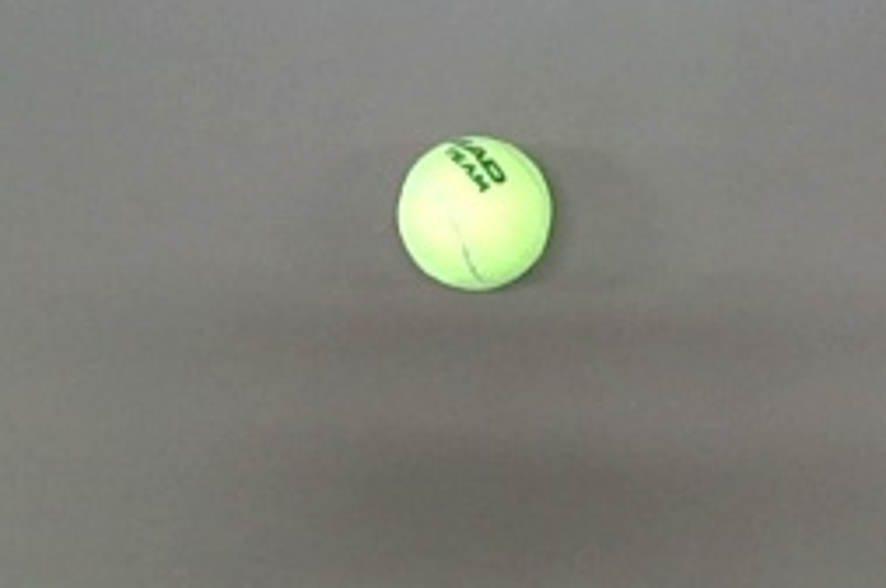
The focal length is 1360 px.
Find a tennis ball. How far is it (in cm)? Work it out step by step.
Location: (474, 197)
Edges: (400, 213), (551, 213)
Size in pixels = 551 - 400 = 151 px
True size ≈ 6.3 cm
Distance from the camera = focal length × true size / size in pixels = 1360 × 6.3 / 151 = 56.7 cm
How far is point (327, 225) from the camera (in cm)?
61.9
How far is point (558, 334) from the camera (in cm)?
62.5
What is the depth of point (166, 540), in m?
0.637
